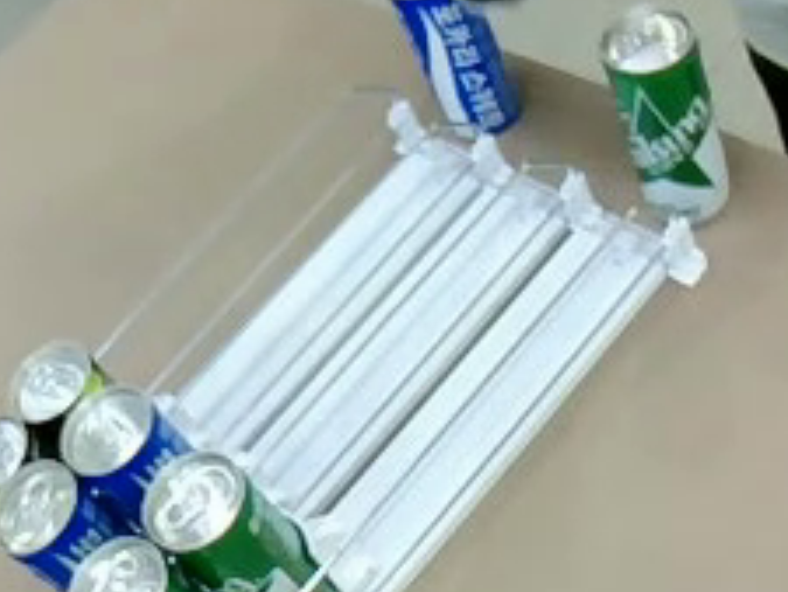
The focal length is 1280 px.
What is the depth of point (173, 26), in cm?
113.6
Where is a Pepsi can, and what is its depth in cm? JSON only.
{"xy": [457, 50], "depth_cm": 74.5}
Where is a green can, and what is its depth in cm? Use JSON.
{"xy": [232, 541], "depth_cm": 62.5}
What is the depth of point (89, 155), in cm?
109.8
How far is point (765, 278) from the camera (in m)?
0.688
